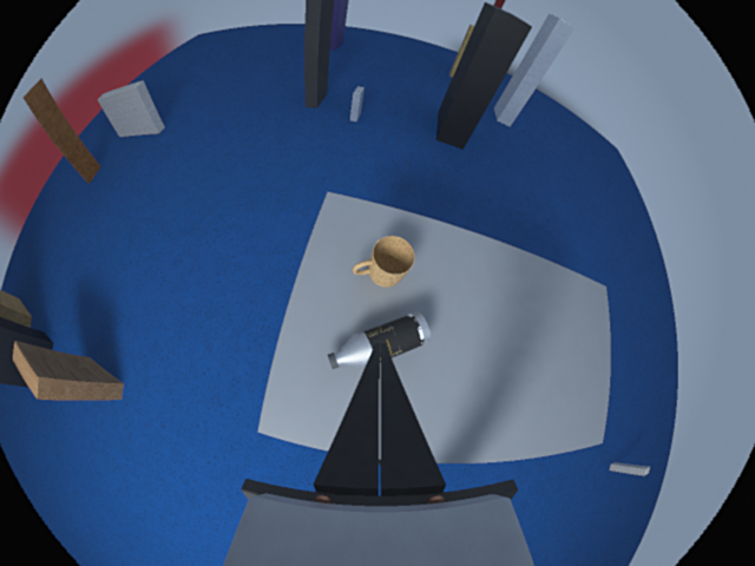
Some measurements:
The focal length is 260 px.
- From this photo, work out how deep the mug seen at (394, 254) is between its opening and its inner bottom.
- 7.9 cm.
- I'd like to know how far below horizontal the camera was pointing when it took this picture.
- 69°.
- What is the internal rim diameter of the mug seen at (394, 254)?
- 8.0 cm.
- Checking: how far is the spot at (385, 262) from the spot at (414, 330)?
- 17.6 cm.
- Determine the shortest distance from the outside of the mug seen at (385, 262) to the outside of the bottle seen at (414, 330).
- 7.1 cm.
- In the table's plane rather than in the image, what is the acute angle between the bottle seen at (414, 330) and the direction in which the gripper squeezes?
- 22°.
